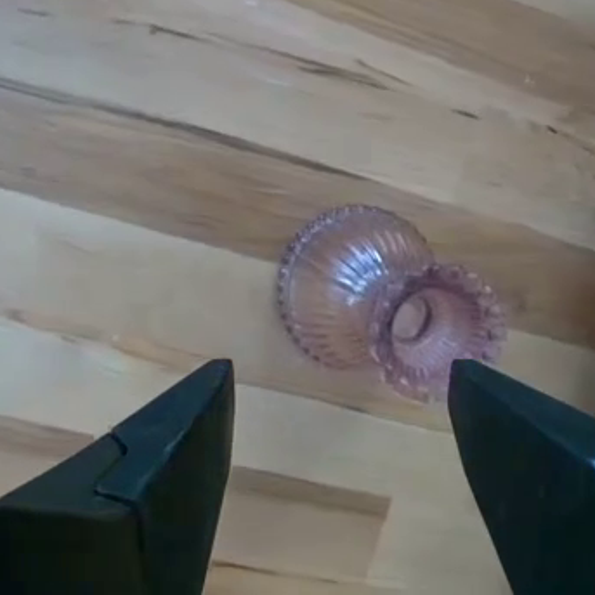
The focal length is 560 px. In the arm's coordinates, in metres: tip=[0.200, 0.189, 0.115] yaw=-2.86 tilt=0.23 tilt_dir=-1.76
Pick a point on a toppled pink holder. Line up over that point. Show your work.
Toppled pink holder: at (389, 306)
Going straight down, the gripper lands at: (292, 280)
Error right in the image ≈ 0.022 m
Error up in the image ≈ 0.003 m
Image right, in the arm's axes = (cos(yaw), sin(yaw)) = (cos(-2.86), sin(-2.86)) = (-0.961, -0.278)
Image up, in the arm's axes = (-sin(yaw), cos(yaw)) = (0.278, -0.961)
Move = error right · image right + error up · image up = 0.022 · (-0.961, -0.278) + 0.003 · (0.278, -0.961) = (-0.020, -0.009) m
Target = tip + move = (0.200, 0.189) + (-0.020, -0.009) = (0.180, 0.180) m
Distance to move = √((-0.020)² + (-0.009)²) = 0.022 m
Lined up before the move (within 0.02 m)? 0.022 ≥ 0.02, so no
